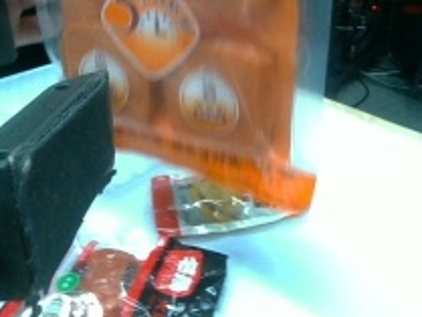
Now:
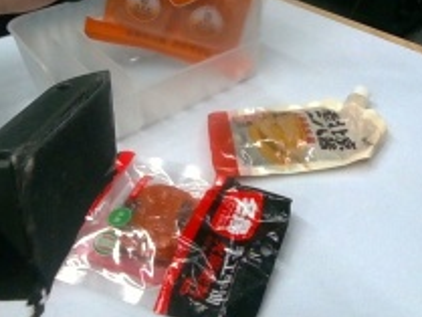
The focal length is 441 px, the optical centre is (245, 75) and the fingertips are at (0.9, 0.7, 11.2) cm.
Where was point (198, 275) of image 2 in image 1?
out of view
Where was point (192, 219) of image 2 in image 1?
[137, 279]
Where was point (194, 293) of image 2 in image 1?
out of view
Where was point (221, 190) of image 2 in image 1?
[163, 251]
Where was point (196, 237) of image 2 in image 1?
[141, 297]
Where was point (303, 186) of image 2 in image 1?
[240, 242]
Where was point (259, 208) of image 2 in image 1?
[199, 266]
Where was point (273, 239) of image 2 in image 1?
[212, 293]
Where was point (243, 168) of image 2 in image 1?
[184, 228]
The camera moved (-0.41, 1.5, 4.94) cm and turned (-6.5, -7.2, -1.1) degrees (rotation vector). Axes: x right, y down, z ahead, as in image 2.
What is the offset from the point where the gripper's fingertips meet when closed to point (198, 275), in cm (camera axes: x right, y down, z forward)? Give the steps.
In image 1: out of view, so can't triangulate
Depth ≈ 27.8 cm
Right of the camera = (x - centre x) * depth / focal length = (198 - 245) * 27.8 / 441 = -3.0 cm
Down from the camera = (y - centre y) * depth / focal length = (275 - 75) * 27.8 / 441 = 12.6 cm
From the fingertips = (right, down, depth) - fingertips = (-3.0, 12.6, 27.8) - (0.9, 0.7, 11.2) = (-3.9, 11.9, 16.6) cm
Between the fingers? no
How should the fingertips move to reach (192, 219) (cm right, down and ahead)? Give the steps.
In image 1: (137, 279)
Lens distortion: small
Corrected for the turn = (137, 279) rotated by (6.5, 7.2, 1.1) degrees = (195, 216)
Parallax in x = 195 - 192 = 3 px, too small to triangulate
Depth ≈ 30.6 cm
Right of the camera = (x - centre x) * depth / focal length = (192 - 245) * 30.6 / 441 = -3.7 cm
Down from the camera = (y - centre y) * depth / focal length = (219 - 75) * 30.6 / 441 = 10.0 cm
From the fingertips = (right, down, depth) - fingertips = (-3.7, 10.0, 30.6) - (0.9, 0.7, 11.2) = (-4.6, 9.3, 19.4) cm
Between the fingers? no
